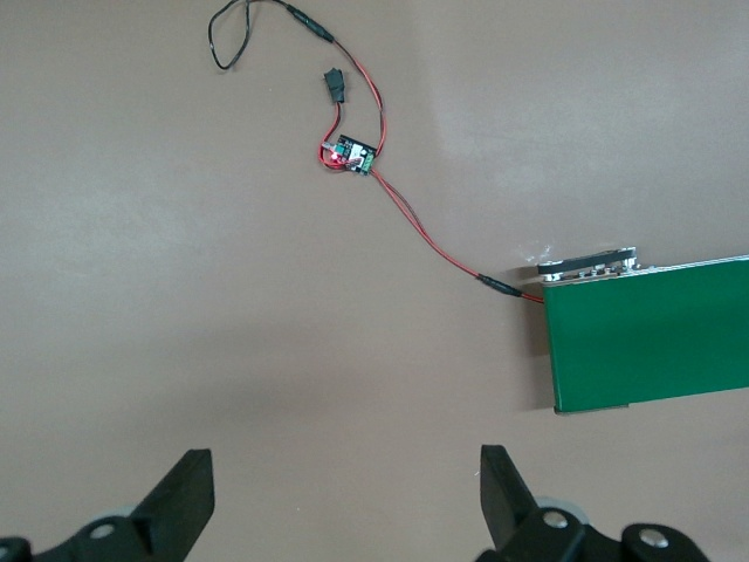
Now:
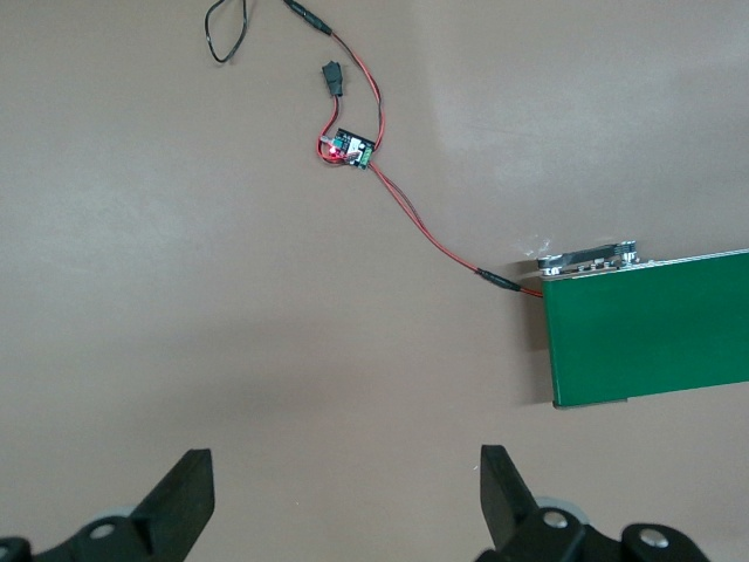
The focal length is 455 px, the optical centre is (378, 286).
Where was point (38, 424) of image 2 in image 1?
[39, 429]
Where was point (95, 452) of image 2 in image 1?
[96, 457]
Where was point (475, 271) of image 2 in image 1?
[476, 276]
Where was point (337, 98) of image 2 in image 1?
[339, 105]
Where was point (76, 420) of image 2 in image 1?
[78, 425]
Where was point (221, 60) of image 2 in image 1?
[224, 67]
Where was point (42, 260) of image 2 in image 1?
[45, 265]
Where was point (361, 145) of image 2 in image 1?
[362, 151]
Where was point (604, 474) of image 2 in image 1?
[605, 480]
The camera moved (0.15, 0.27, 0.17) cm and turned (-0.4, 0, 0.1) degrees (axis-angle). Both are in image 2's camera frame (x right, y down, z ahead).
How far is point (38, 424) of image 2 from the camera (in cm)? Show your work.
Same point in image 1: (39, 429)
Lens distortion: small
With the camera's turn undone = (39, 429) rotated by (0.4, 0, -0.1) degrees = (40, 426)
Shift in x = 40 - 38 = 2 px, too small to triangulate
Estimated depth: about 62.3 cm
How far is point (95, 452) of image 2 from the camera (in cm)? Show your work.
Same point in image 1: (96, 457)
Lens distortion: small
With the camera's turn undone = (96, 457) rotated by (0.4, 0, -0.1) degrees = (97, 454)
Shift in x = 97 - 95 = 2 px, too small to triangulate
Estimated depth: about 62.6 cm
